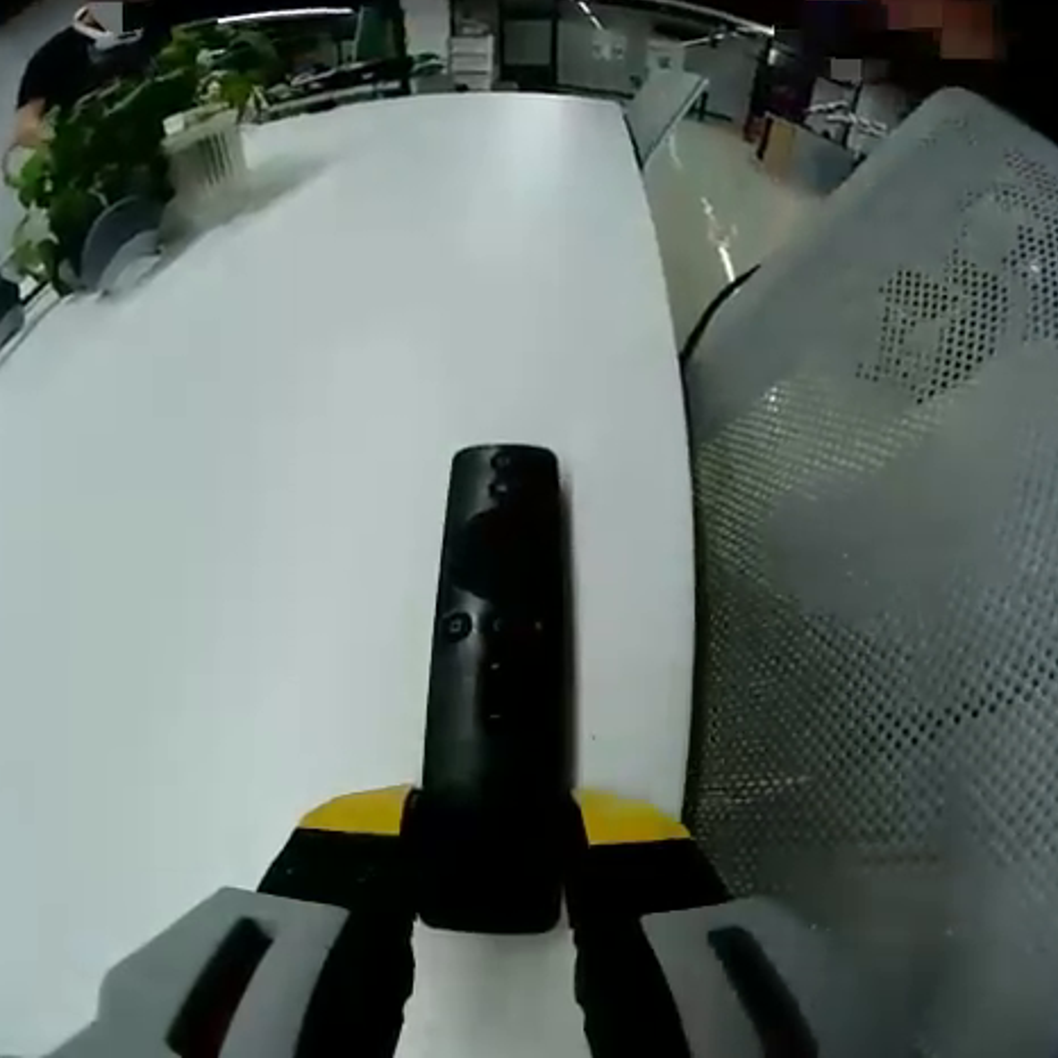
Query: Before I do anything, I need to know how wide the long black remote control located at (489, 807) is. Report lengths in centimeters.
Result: 3.5
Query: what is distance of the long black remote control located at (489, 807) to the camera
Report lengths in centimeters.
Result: 10.0
